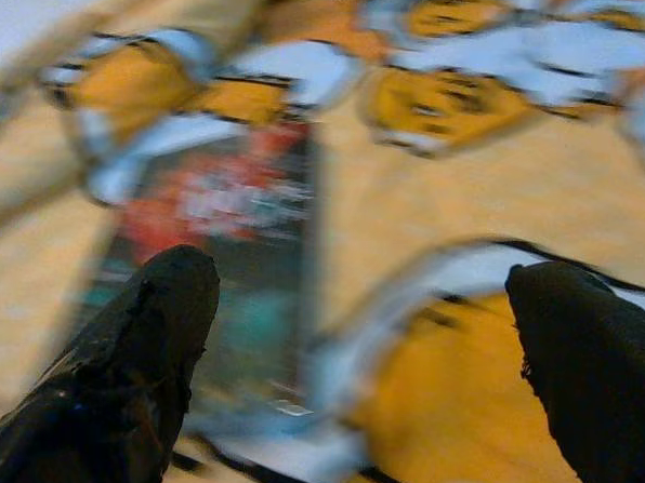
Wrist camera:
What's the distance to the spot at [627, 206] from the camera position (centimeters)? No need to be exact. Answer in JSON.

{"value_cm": 23}

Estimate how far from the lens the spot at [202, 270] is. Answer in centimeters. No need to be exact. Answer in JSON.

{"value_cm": 10}

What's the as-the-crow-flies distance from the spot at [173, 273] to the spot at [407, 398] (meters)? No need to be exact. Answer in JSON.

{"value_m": 0.13}

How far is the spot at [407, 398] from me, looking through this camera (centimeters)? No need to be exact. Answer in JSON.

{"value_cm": 18}

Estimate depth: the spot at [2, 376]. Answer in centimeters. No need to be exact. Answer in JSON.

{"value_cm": 22}

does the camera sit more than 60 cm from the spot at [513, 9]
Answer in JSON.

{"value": false}

